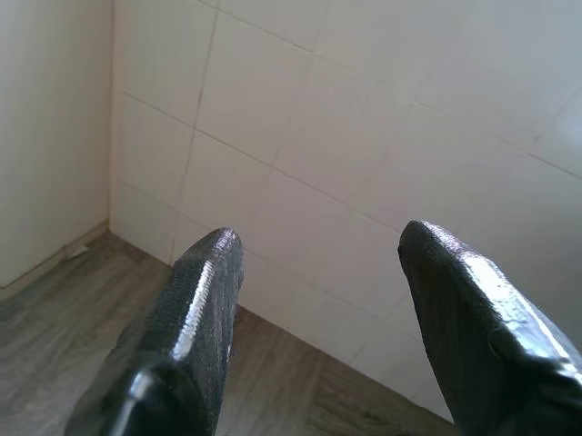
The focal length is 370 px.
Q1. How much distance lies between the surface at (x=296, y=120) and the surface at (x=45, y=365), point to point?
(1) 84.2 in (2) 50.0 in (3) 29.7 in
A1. (3) 29.7 in

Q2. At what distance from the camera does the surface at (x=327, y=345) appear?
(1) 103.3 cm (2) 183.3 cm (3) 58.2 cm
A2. (1) 103.3 cm

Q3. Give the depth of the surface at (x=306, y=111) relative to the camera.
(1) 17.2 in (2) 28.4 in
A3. (2) 28.4 in

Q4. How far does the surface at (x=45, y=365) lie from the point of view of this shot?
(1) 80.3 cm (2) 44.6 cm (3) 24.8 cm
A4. (1) 80.3 cm

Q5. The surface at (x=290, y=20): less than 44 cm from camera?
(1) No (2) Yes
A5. (1) No

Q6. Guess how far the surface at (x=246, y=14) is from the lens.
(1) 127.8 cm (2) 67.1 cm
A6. (2) 67.1 cm

